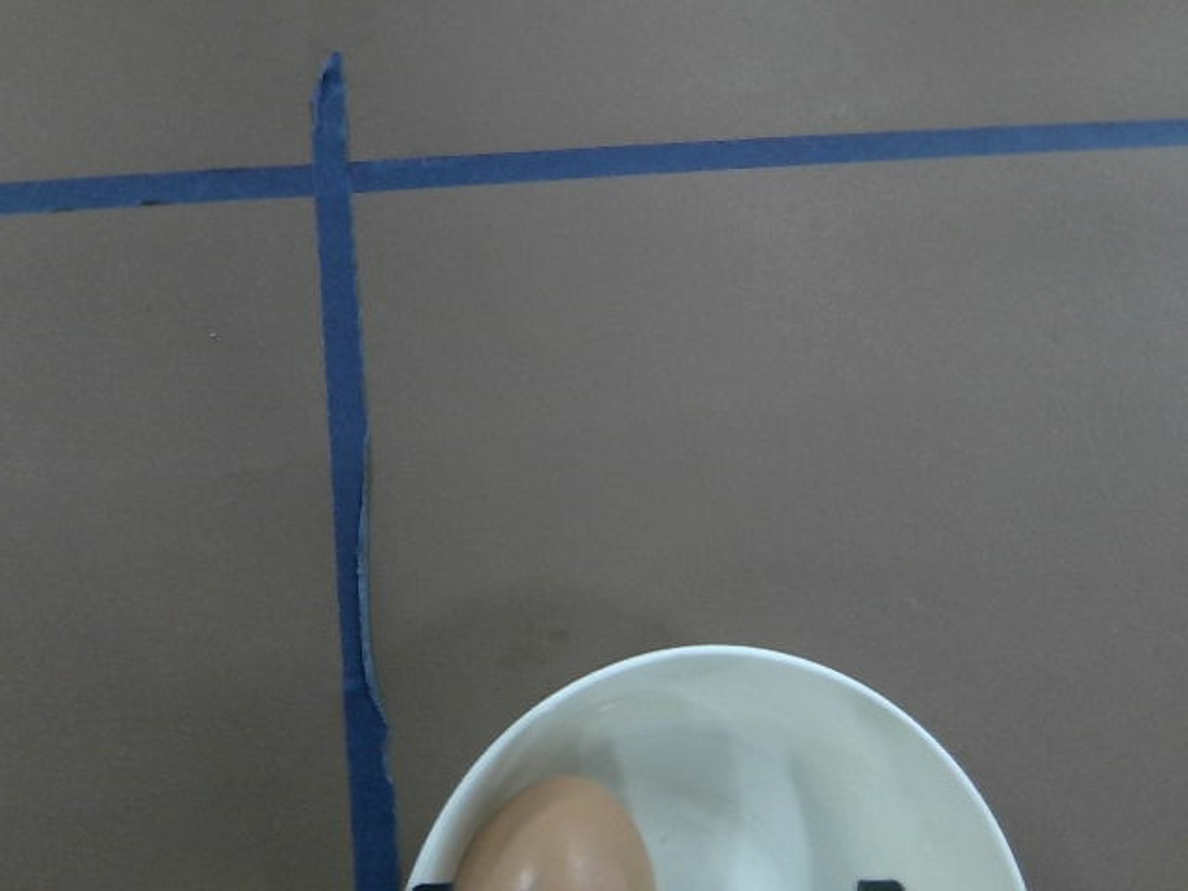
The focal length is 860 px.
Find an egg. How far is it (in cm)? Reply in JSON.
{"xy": [563, 836], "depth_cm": 17.4}
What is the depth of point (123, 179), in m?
0.24
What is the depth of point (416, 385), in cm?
23.0
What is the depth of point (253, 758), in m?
0.20
